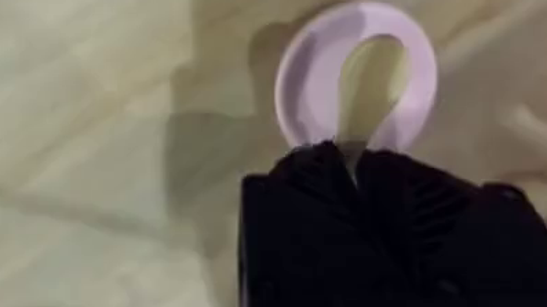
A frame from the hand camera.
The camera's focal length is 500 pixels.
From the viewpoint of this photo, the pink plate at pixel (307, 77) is 234 mm away.
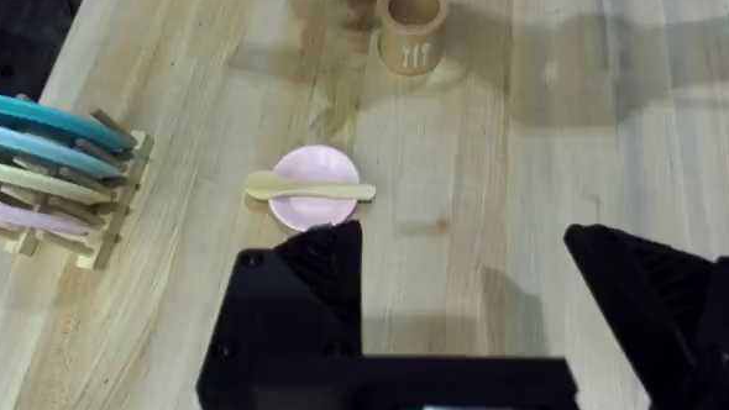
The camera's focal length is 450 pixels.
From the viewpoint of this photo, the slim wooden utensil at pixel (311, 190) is 378 mm away.
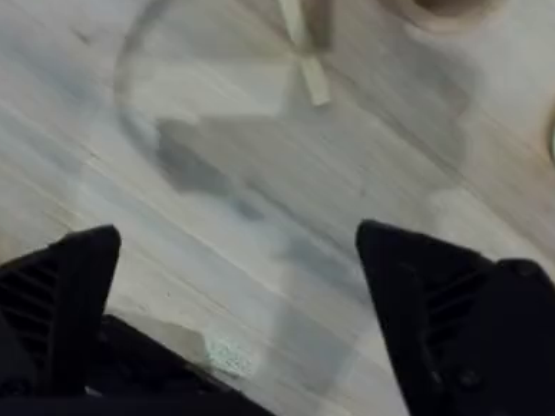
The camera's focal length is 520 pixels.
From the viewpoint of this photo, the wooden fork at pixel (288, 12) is 302 mm away.
